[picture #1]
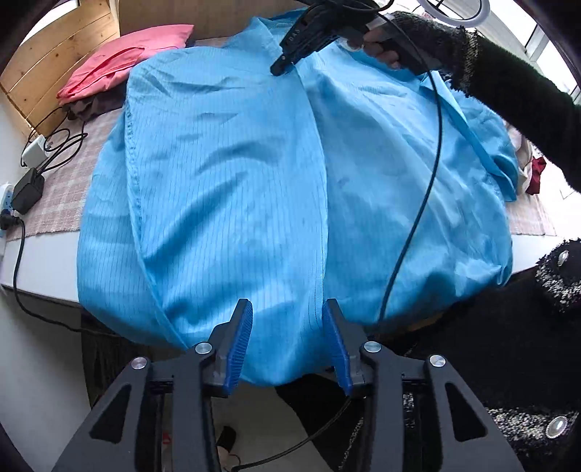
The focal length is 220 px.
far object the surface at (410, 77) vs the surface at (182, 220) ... the surface at (410, 77)
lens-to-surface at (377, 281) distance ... 17 centimetres
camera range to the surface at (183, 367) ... 6 centimetres
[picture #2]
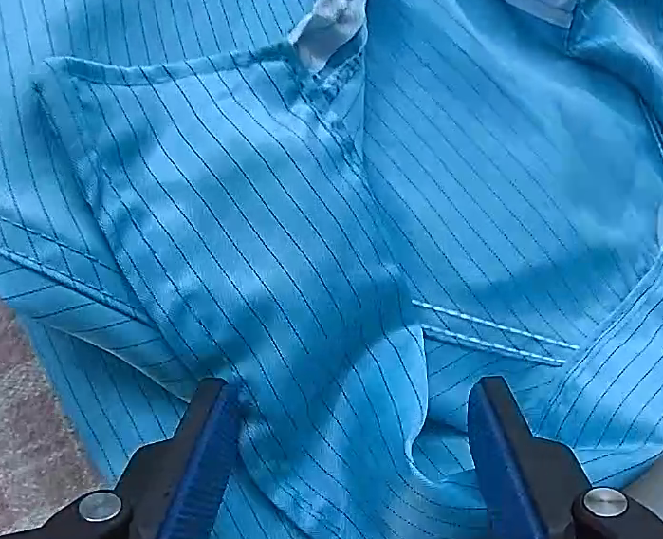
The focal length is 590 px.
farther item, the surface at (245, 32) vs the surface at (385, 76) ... the surface at (385, 76)
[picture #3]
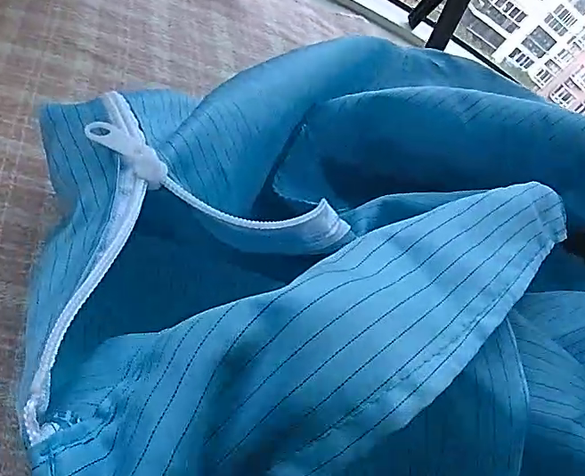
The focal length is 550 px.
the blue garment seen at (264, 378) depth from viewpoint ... 10 centimetres
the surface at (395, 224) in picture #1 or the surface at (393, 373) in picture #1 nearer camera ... the surface at (393, 373) in picture #1
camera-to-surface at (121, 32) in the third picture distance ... 39 centimetres
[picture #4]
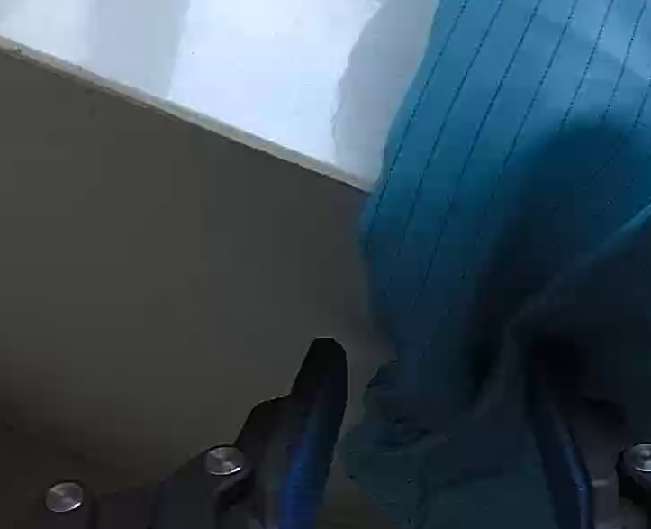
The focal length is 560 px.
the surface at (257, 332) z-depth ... 12 centimetres
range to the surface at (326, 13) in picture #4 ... 10 centimetres
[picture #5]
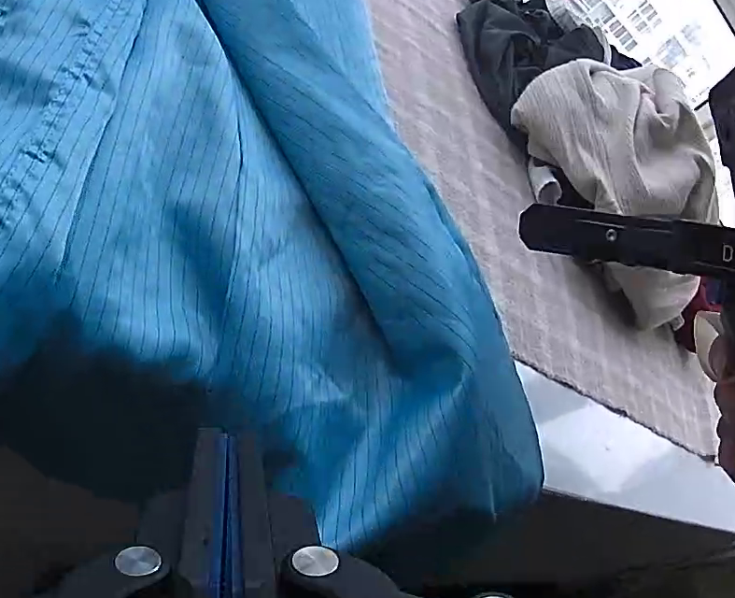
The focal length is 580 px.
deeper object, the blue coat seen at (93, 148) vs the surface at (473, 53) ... the surface at (473, 53)
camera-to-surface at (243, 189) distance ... 19 centimetres
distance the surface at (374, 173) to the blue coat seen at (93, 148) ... 11 centimetres
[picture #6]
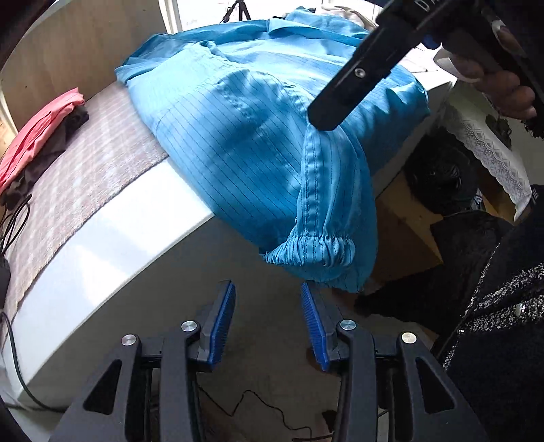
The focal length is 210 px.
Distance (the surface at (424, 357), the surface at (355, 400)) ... 3 centimetres
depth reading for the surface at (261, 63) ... 24 centimetres
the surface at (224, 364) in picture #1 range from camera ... 7 centimetres
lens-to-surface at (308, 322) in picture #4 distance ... 12 centimetres
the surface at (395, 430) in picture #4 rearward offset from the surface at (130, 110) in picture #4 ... 4 centimetres
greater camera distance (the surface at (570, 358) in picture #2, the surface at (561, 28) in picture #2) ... the surface at (561, 28) in picture #2
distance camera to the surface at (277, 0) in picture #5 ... 24 centimetres
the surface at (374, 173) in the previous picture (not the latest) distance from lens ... 22 centimetres
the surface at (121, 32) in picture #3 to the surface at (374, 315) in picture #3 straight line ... 36 centimetres
